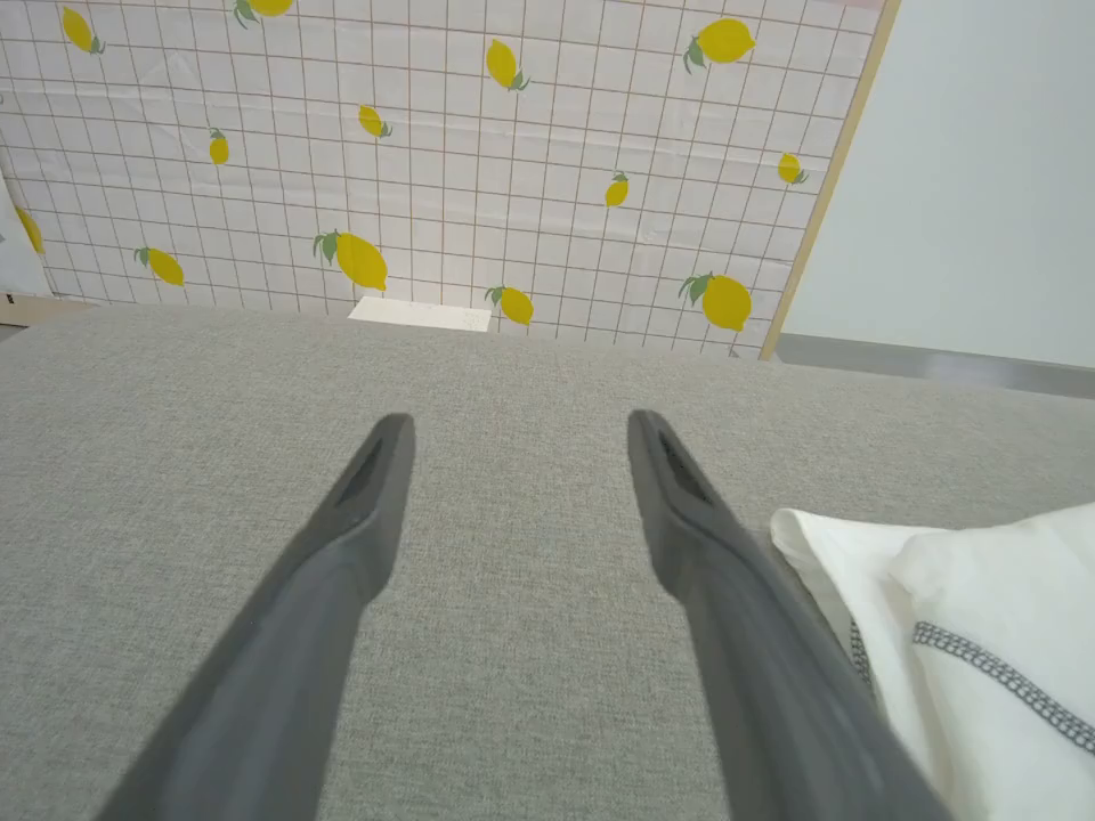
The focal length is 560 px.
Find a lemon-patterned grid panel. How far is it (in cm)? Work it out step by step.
Pixel: (456, 160)
Opposite edges: (6, 179), (835, 179)
Apparent size = 835 - 6 = 829 px
True size ≈ 129.2 cm
Distance = focal length × true size / apparent size = 560 × 129.2 / 829 = 87.3 cm
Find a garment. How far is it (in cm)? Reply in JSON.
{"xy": [1027, 649], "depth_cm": 20.7}
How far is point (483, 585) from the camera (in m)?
0.223
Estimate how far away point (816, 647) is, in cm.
7.4
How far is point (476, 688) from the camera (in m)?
0.189
